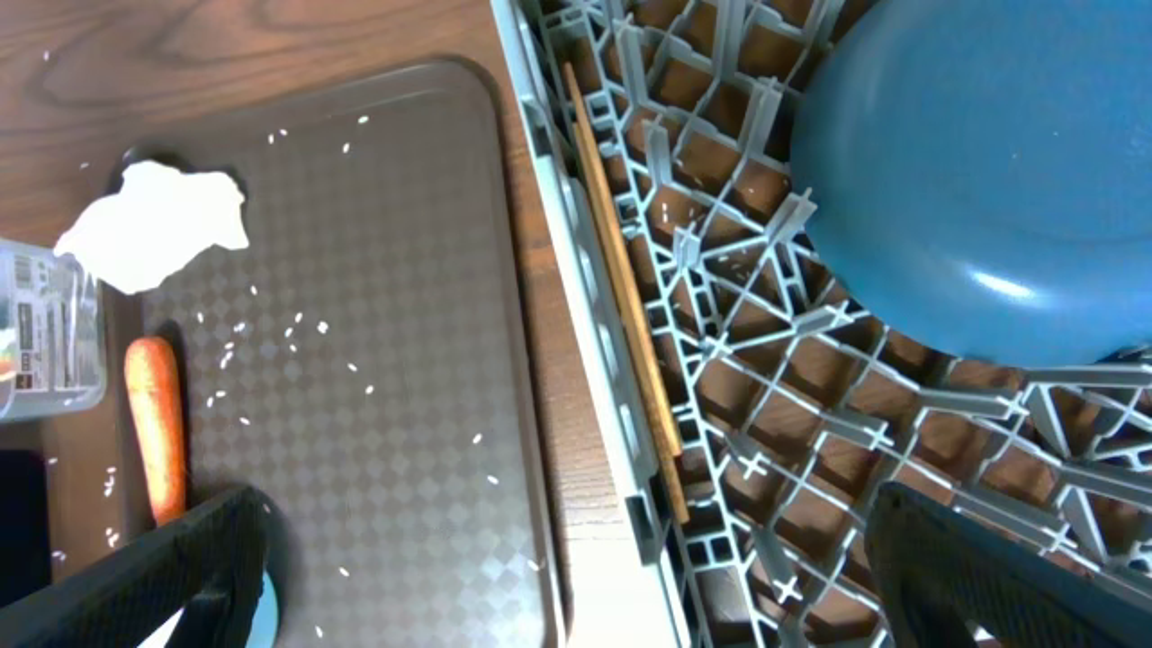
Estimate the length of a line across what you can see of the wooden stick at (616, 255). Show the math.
Real size ~ 27.7 cm
Opposite edges: (565, 63), (687, 517)
Size in the image = sqrt((687 - 565)**2 + (517 - 63)**2) = 470 px
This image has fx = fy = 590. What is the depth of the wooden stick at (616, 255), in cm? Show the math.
Distance = focal length * real size / size in the image = 590 * 27.7 / 470 = 34.8 cm
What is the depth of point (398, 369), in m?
0.380
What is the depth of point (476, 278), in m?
0.375
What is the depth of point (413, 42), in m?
0.402
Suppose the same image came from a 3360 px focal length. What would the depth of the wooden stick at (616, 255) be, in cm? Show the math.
Distance = focal length * real size / size in the image = 3360 * 27.7 / 470 = 198.0 cm
